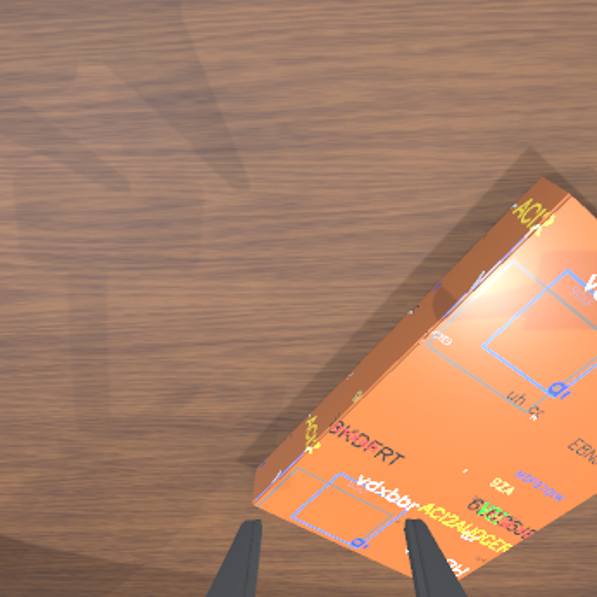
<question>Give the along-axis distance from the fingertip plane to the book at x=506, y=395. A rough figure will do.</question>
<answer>~9 cm</answer>
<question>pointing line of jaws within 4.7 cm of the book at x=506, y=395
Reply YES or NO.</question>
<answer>NO</answer>
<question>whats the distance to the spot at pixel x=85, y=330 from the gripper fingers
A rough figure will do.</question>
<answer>~16 cm</answer>
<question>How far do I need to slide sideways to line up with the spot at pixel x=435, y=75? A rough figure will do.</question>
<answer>4 cm right</answer>
